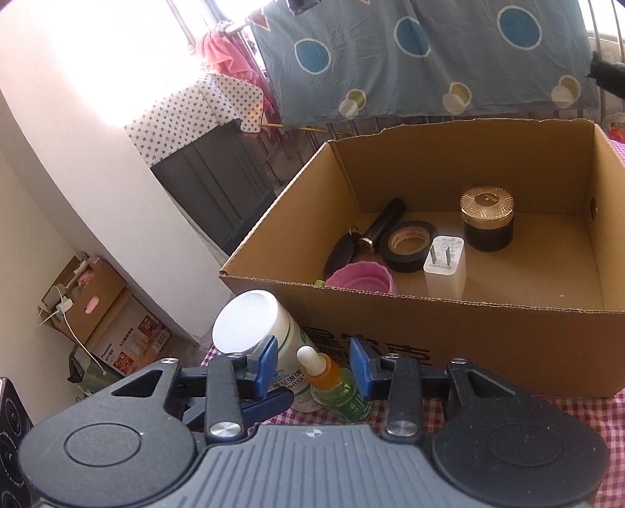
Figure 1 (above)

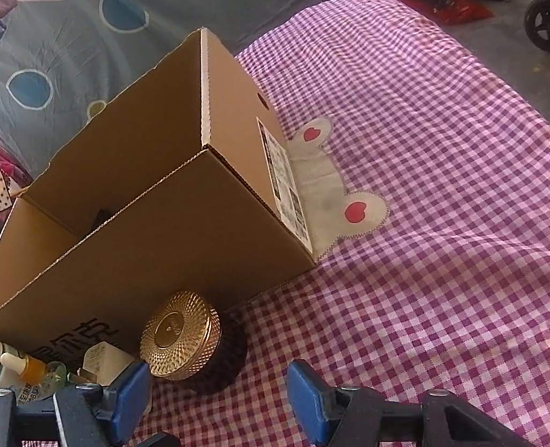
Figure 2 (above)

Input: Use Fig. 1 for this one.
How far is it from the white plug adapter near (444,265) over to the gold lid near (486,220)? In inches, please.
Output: 2.8 in
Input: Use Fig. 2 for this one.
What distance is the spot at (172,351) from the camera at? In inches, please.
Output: 8.4 in
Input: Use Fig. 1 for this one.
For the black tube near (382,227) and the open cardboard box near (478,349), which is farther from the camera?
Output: the black tube
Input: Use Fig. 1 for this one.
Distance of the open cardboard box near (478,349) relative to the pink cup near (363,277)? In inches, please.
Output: 6.1 in
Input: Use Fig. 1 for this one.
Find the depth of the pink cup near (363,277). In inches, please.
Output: 11.5 in
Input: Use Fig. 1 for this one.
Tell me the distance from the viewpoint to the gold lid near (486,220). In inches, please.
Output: 9.4 in
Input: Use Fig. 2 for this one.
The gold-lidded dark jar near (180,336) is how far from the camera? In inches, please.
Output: 8.5 in
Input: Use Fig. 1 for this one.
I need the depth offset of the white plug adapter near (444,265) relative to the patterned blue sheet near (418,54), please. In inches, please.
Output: -36.0 in
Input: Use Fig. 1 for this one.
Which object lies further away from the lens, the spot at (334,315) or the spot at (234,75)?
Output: the spot at (234,75)
